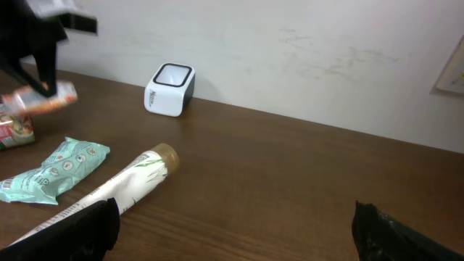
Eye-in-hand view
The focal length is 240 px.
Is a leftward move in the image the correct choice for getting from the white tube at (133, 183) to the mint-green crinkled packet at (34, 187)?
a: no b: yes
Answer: b
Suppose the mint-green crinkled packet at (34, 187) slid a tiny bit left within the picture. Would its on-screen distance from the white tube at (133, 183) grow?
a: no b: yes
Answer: b
